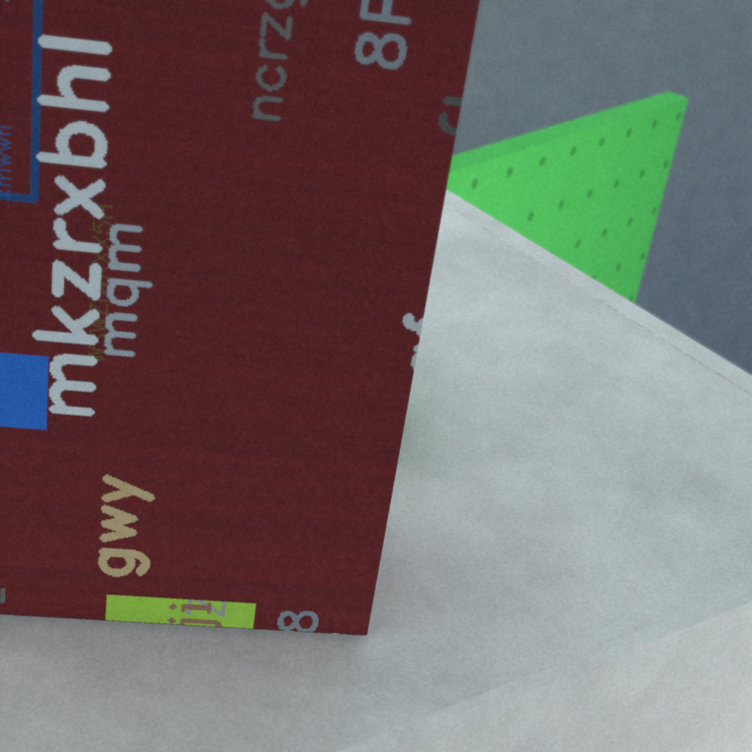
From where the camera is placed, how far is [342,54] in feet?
0.683

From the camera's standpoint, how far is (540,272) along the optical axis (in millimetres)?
446

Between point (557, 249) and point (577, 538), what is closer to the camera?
point (577, 538)

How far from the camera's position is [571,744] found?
0.919 feet

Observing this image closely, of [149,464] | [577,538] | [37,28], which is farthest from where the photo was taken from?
[577,538]

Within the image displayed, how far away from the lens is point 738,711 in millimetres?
322

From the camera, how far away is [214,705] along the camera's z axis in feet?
0.802

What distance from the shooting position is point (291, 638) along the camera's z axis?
264 mm

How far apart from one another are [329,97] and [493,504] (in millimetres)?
135

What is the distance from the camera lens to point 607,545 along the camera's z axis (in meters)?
0.309

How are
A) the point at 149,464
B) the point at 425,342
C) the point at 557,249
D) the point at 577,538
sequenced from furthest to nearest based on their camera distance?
the point at 557,249 → the point at 425,342 → the point at 577,538 → the point at 149,464

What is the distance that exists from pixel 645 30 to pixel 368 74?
266.1cm

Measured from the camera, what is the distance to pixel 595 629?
11.03 inches

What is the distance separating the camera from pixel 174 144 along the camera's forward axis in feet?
0.700

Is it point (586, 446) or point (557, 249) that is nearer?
point (586, 446)

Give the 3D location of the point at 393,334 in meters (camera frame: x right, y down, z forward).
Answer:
(0.003, -0.007, 0.234)

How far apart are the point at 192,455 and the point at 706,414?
0.183 meters

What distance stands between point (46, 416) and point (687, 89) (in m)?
2.748

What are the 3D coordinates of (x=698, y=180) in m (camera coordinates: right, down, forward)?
(0.719, -0.436, 2.930)

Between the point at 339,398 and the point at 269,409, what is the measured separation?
0.013 meters

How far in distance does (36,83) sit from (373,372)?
0.076 metres

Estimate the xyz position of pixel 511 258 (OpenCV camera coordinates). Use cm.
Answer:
(4.7, -4.1, 45.3)

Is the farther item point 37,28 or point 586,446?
point 586,446
